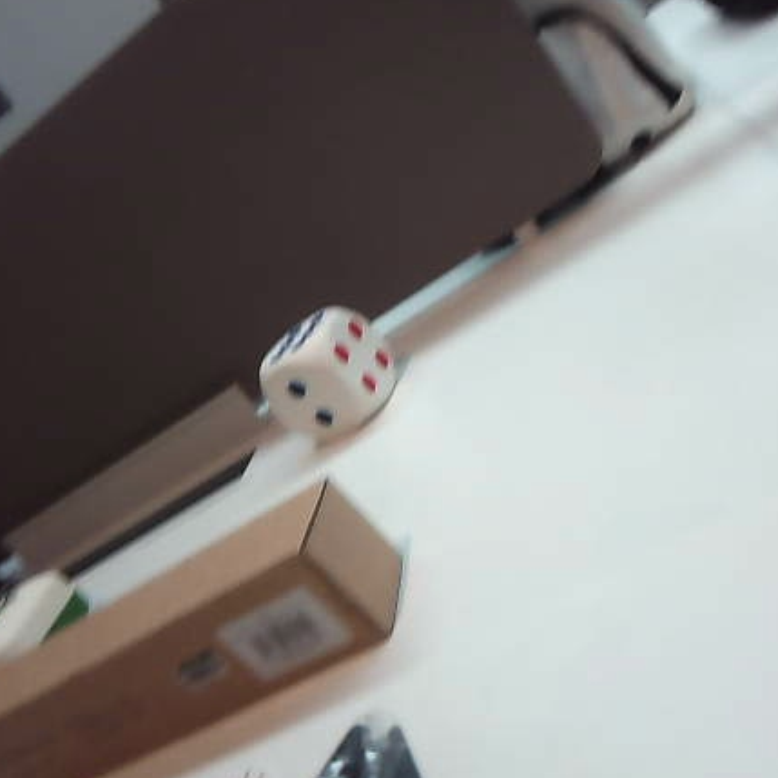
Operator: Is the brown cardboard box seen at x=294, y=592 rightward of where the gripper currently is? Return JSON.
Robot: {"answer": false}
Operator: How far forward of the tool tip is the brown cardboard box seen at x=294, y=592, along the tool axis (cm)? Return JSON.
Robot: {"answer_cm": 22.6}
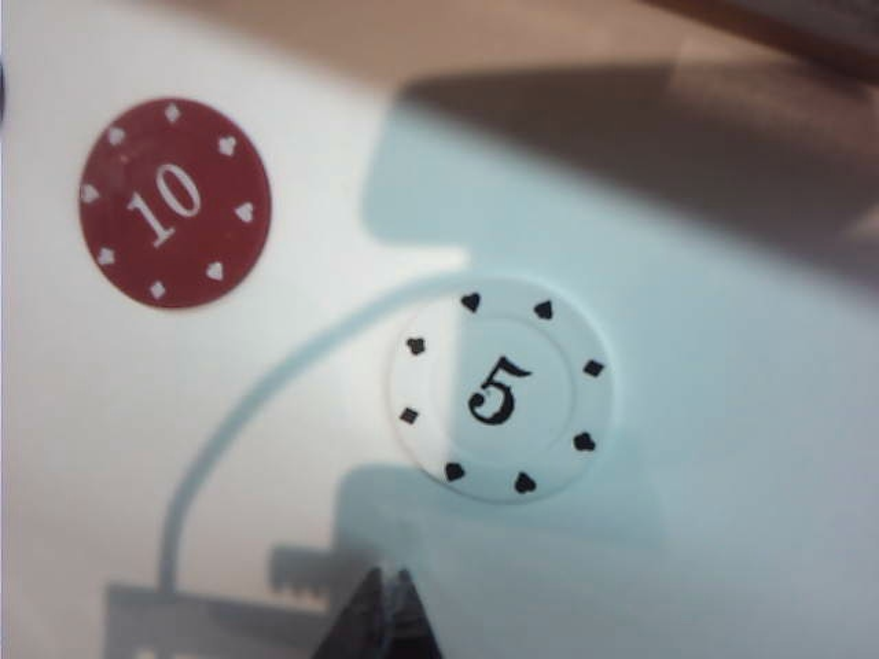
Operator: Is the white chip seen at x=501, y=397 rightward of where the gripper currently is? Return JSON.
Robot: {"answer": true}
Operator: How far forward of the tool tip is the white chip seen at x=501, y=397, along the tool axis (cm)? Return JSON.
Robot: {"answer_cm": 2.3}
